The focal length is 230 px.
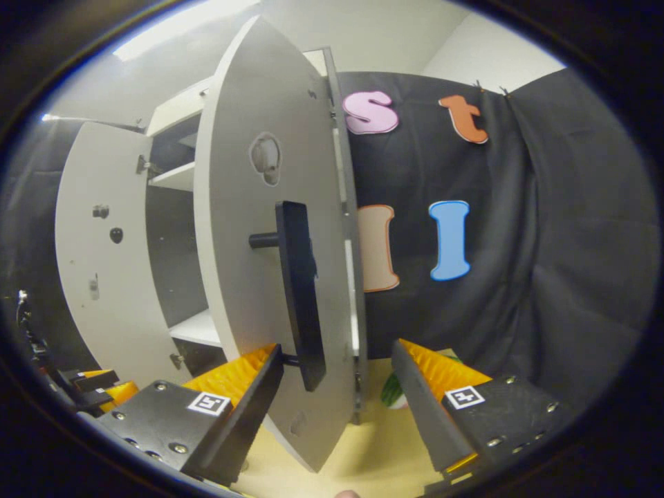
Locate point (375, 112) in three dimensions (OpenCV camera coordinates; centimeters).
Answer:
(15.1, -54.1, 62.1)

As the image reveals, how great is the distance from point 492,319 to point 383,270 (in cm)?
50.2

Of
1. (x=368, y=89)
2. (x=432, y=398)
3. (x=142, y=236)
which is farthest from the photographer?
(x=368, y=89)

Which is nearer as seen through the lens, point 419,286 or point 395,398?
point 395,398

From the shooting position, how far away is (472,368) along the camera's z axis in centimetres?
67.9

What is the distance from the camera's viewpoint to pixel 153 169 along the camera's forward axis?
1.327ft

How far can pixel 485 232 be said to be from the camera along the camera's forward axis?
620mm

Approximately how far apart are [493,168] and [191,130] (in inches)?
38.67

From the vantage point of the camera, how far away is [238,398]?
71 mm

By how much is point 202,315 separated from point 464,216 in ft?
2.96

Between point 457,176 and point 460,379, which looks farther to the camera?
point 457,176

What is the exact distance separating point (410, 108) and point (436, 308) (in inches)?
31.87

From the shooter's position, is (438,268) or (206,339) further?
(438,268)

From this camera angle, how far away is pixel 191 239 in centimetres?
59.5

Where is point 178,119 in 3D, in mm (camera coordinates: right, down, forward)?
(-379, -370, 351)

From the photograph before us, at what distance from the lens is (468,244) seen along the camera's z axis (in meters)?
0.64

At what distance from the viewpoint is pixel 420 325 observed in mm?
701

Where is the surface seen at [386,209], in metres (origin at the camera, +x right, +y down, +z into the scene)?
(0.173, -0.140, 0.670)

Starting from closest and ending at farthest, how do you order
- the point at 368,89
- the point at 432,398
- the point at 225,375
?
the point at 432,398 → the point at 225,375 → the point at 368,89

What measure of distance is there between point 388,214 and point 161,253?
67.9cm

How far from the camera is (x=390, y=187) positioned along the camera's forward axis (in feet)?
2.16

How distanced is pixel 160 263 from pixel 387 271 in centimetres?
67.7

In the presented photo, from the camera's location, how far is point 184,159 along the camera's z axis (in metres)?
0.53
